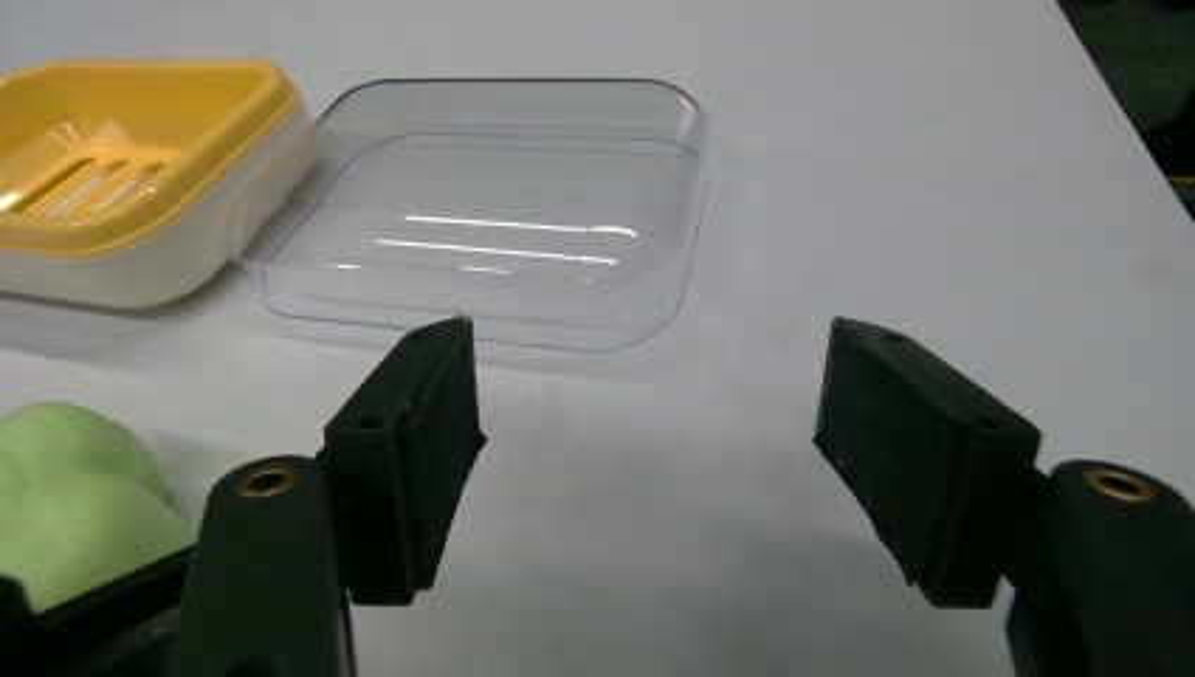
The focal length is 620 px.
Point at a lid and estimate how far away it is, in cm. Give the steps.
Position in the image: (494, 201)
Edge pixels: (274, 215), (697, 215)
Apparent size = 697 - 274 = 423 px
Actual size ≈ 13.7 cm
Distance = focal length × actual size / apparent size = 620 × 13.7 / 423 = 20.1 cm
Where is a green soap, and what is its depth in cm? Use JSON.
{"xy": [88, 528], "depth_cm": 10.2}
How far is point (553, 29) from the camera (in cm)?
27.7
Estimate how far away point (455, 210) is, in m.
0.196
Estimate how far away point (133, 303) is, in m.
0.173
